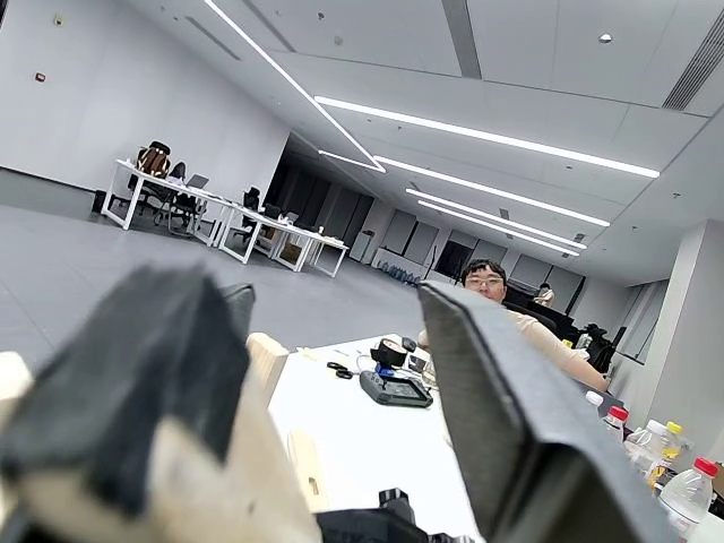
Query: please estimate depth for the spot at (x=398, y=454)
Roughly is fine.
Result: 64 cm.
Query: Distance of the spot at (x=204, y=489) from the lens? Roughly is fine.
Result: 5 cm.
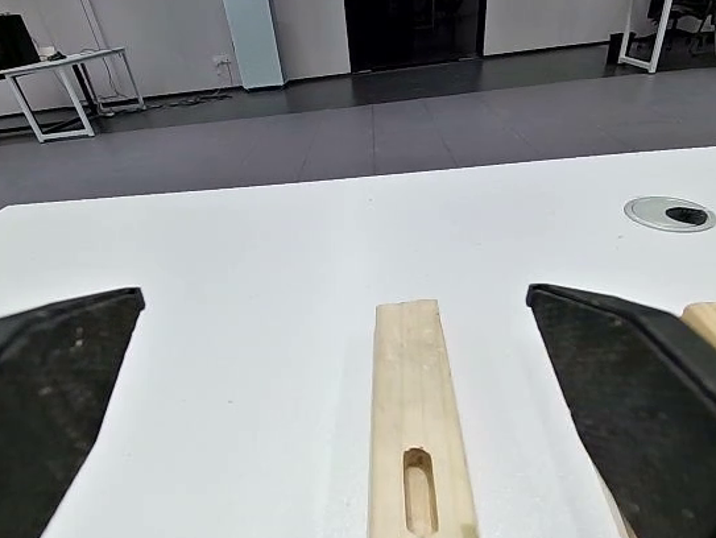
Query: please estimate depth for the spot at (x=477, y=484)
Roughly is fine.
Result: 16 cm.
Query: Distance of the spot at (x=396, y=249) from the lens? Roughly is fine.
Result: 35 cm.
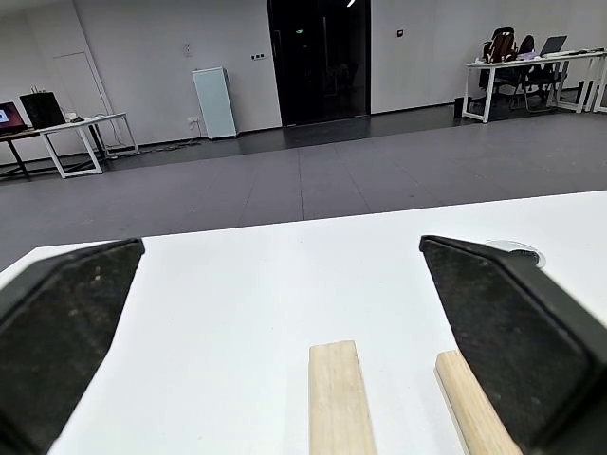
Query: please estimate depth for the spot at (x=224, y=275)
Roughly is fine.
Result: 39 cm.
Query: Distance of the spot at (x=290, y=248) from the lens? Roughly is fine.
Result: 43 cm.
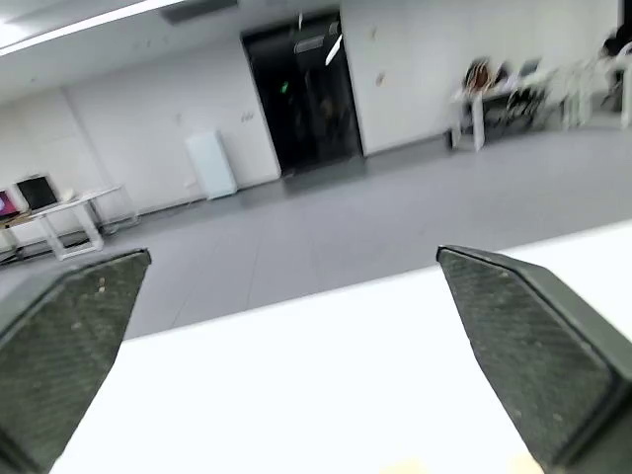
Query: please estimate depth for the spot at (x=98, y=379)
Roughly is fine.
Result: 7 cm.
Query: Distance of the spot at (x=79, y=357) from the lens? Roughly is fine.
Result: 7 cm.
